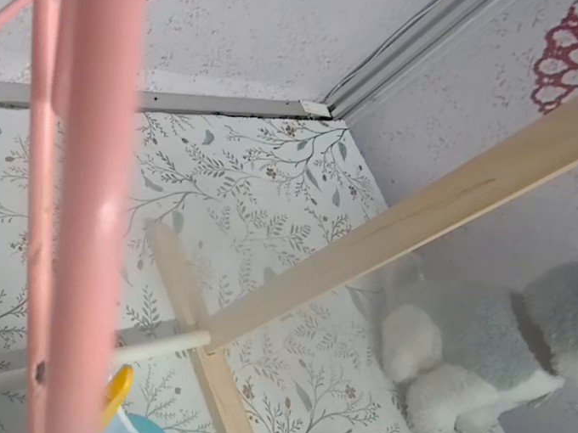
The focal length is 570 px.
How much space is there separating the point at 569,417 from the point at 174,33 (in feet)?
2.00

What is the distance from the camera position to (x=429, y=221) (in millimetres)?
397

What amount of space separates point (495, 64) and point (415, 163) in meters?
0.14

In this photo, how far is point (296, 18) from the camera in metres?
0.71

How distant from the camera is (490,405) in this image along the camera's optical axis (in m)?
0.68

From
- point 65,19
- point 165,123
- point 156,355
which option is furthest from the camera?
point 165,123

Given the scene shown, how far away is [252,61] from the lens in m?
0.74

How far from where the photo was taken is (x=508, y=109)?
2.741 ft

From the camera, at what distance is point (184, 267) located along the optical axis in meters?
0.53

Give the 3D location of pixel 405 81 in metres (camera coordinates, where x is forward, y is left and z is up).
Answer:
(0.899, -0.133, 0.166)

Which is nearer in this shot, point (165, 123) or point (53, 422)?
point (53, 422)

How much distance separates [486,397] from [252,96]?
1.343 feet

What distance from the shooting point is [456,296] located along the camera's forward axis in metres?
0.69

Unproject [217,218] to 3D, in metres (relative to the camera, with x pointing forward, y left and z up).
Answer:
(0.603, 0.076, -0.002)

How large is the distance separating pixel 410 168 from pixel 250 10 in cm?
34.6

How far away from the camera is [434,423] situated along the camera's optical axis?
0.67m

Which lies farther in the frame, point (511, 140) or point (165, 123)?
point (165, 123)

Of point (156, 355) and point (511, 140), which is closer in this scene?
point (511, 140)

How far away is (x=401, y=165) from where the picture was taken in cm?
91.1

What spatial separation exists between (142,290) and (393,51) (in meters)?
0.52

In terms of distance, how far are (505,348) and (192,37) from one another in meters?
0.42

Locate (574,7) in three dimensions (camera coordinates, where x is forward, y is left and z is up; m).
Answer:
(0.796, -0.274, 0.205)

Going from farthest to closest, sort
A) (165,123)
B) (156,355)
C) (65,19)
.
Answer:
(165,123) → (156,355) → (65,19)
